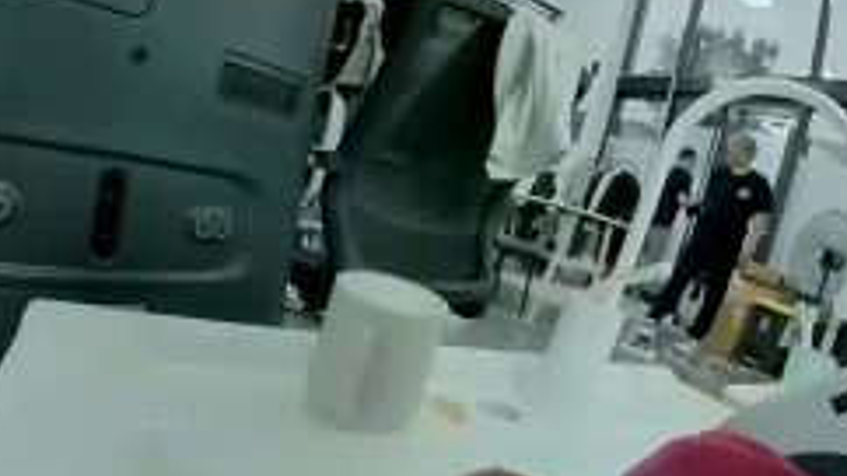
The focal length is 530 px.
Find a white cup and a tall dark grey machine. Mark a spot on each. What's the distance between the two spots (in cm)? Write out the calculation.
White cup: pixel (379, 348), depth ≈ 33.5 cm
Tall dark grey machine: pixel (96, 131), depth ≈ 44.9 cm
Difference in the image plane ≈ 33.0 cm
Depth difference = 44.9 − 33.5 = 11.4 cm
Straight-line distance = √(difference in the image plane² + depth difference²) = √(33.0² + 11.4²) = 34.9 cm
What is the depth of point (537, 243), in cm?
362.8
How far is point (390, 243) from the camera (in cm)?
103.8
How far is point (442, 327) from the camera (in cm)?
36.6
